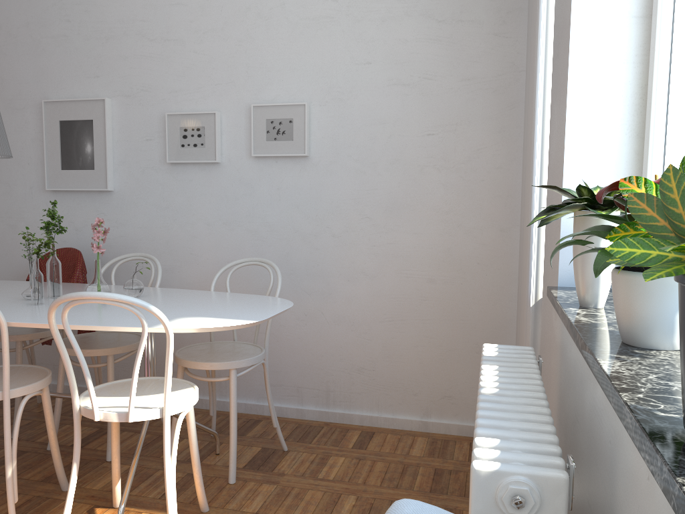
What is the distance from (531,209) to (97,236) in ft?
5.71

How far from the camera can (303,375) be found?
10.8ft

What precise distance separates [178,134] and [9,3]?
1.38 metres

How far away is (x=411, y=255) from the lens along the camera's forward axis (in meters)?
3.07

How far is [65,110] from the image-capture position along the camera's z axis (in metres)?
3.45

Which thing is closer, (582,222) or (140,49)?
(582,222)

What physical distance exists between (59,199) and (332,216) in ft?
5.61

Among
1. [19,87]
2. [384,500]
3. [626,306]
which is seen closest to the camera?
[626,306]

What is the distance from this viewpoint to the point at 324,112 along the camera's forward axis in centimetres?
311

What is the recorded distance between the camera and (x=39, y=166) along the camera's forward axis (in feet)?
11.7

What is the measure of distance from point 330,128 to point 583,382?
2155 mm

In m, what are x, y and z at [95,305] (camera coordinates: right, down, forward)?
(-0.98, 0.15, 2.37)

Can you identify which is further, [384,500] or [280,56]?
[280,56]

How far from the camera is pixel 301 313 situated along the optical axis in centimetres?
325

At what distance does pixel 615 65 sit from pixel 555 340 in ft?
2.79

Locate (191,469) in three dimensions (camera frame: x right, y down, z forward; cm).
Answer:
(-67, 90, 265)

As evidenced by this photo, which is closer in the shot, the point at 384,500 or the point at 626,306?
the point at 626,306

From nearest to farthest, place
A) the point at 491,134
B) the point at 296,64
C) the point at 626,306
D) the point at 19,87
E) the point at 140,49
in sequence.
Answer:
the point at 626,306 < the point at 491,134 < the point at 296,64 < the point at 140,49 < the point at 19,87

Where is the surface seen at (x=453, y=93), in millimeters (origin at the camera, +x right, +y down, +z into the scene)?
(549, -863, 2942)

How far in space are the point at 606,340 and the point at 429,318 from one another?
78.1 inches

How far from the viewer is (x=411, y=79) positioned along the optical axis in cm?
299

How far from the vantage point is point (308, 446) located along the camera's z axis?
9.60 ft

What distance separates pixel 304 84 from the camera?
3.13 meters
